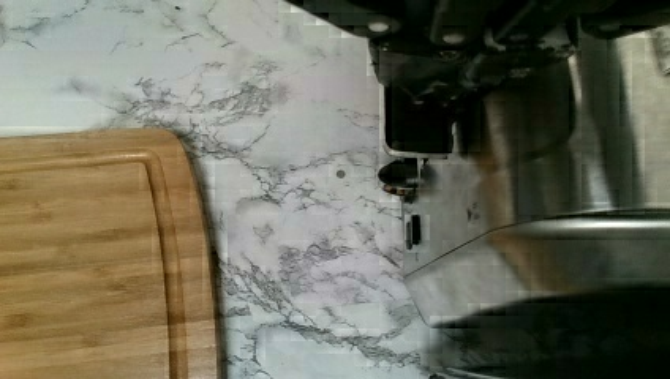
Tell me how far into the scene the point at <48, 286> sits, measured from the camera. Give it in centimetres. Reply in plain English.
The point at <48, 286> appears at a camera distance of 27.7 centimetres.
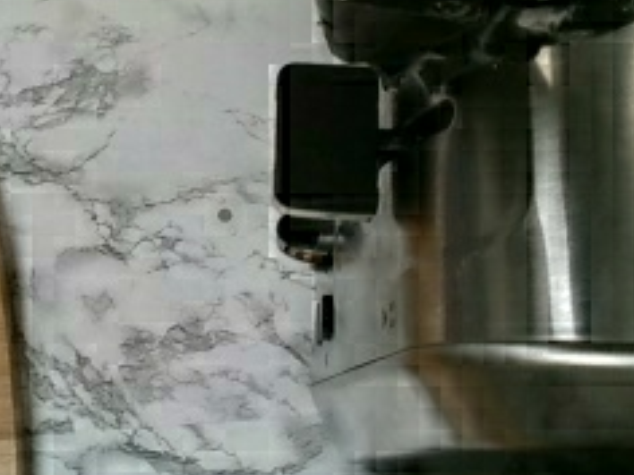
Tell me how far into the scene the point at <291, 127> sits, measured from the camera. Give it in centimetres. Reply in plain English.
The point at <291, 127> appears at a camera distance of 20.0 centimetres.
